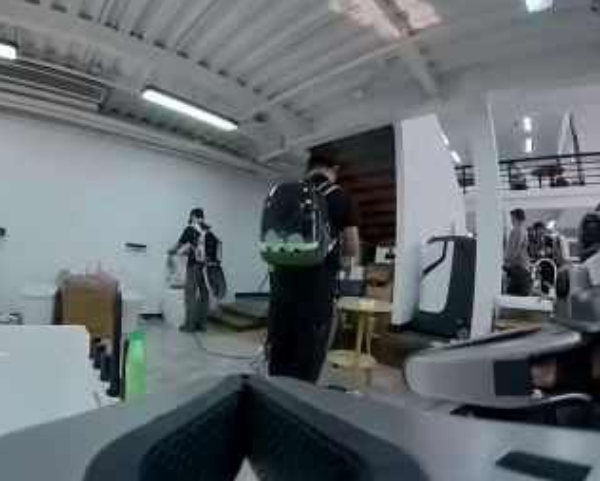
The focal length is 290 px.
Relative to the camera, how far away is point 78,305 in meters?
2.187

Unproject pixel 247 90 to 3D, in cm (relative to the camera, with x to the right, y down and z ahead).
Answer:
(-50.6, -160.6, 280.5)

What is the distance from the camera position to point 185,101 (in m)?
2.455

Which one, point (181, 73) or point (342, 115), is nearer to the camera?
point (181, 73)

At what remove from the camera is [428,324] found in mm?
2888

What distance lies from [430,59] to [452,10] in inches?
23.09

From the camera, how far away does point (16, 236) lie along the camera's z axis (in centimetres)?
223.4

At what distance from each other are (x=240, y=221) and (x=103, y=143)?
2437mm

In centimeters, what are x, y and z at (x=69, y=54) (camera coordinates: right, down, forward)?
(-213.6, -186.1, 189.8)

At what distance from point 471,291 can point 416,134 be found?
1.943 metres

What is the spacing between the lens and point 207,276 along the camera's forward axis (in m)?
3.247

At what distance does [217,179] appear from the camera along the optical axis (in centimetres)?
435.6

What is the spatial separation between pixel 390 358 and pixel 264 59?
3101 millimetres

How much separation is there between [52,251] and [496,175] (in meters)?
4.609

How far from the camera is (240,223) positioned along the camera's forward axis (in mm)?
4679

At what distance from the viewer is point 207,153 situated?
145.80 inches

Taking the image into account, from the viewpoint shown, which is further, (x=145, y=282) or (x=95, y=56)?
(x=145, y=282)

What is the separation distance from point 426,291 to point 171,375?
258.9 cm

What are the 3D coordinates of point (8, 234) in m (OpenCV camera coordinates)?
(-3.199, -0.063, 2.166)

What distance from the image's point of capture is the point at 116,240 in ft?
10.397

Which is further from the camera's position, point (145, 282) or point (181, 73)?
point (145, 282)
